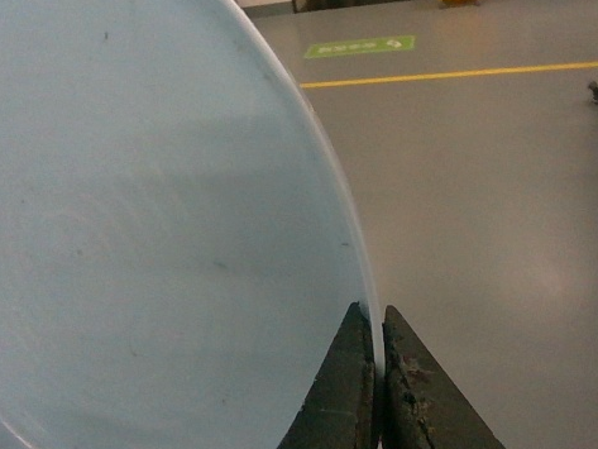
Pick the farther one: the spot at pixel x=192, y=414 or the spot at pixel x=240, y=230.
The spot at pixel x=192, y=414.
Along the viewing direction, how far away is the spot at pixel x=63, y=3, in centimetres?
11.4cm.
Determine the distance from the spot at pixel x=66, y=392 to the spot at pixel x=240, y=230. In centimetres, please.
9.2cm.
